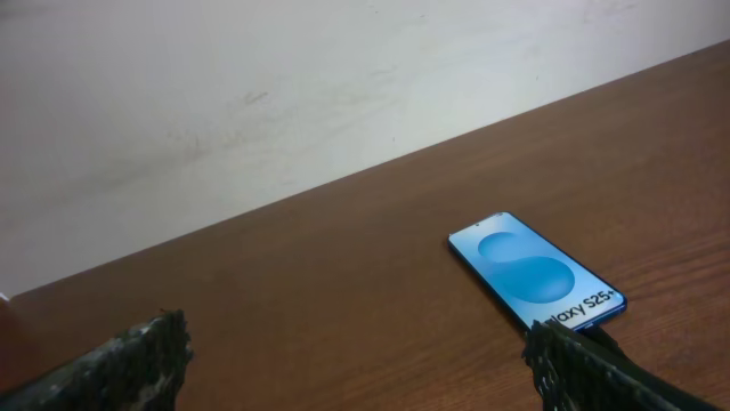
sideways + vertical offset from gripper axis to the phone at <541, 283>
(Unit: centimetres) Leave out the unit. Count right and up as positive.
[14.6, -12.0]
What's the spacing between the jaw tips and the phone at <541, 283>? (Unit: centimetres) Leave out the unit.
25.9
